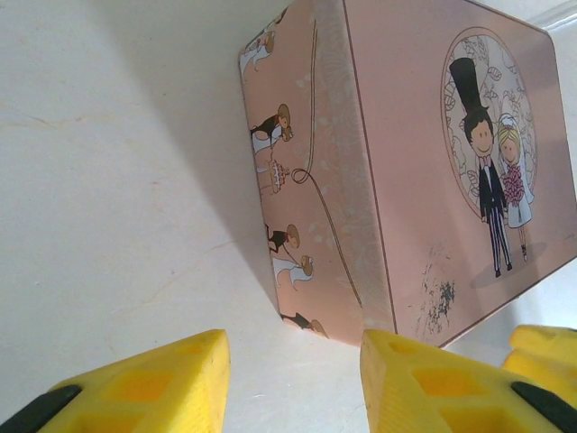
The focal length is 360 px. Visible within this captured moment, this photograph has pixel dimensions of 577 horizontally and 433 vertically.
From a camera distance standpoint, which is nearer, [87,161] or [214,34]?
[87,161]

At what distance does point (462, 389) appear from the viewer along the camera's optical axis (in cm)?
6.9

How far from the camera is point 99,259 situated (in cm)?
15.8

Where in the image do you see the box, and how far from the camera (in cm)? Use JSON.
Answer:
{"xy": [425, 180], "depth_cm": 16.1}

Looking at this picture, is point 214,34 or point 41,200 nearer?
point 41,200

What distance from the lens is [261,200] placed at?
207 mm

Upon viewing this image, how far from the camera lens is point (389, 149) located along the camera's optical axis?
147 millimetres

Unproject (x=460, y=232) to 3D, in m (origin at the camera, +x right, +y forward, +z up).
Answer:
(0.086, 0.176, -0.008)

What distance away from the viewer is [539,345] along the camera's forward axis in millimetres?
223

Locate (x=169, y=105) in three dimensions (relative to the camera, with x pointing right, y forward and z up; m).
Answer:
(-0.062, 0.181, 0.056)

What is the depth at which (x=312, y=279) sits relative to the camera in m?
0.178

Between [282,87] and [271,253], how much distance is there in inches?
3.60

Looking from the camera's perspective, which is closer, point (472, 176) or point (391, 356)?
point (391, 356)

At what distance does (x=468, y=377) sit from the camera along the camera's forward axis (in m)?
0.067

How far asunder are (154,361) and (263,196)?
13.9cm

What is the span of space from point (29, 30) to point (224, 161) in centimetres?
10.1

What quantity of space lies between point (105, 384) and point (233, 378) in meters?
0.140

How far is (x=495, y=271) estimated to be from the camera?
0.640ft
